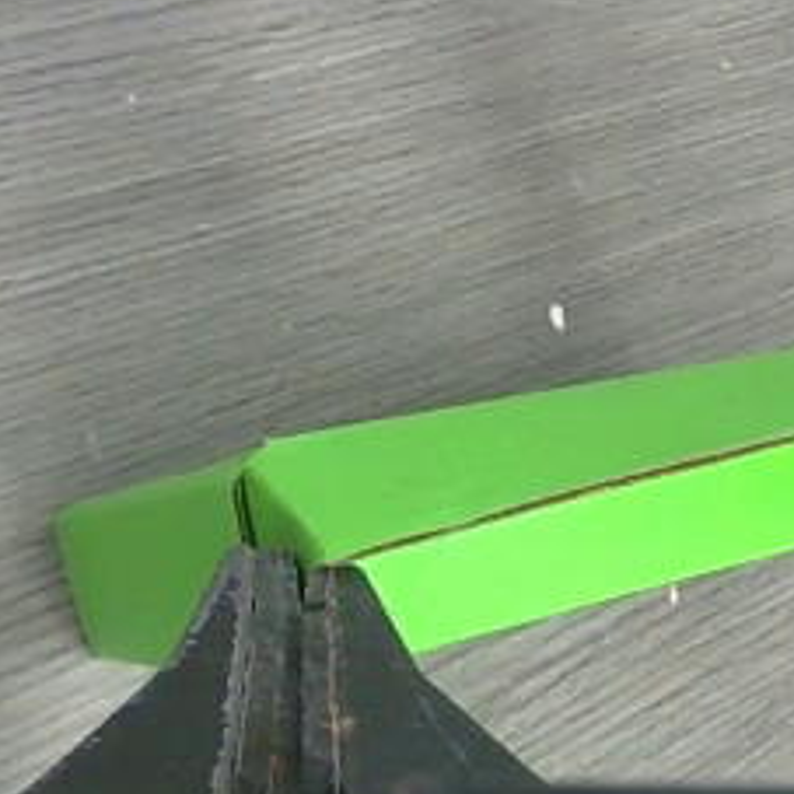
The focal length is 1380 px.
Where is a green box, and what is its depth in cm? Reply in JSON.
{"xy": [515, 508], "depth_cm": 14.9}
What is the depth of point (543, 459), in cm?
16.0
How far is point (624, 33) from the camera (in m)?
0.30
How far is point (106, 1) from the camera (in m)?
0.24
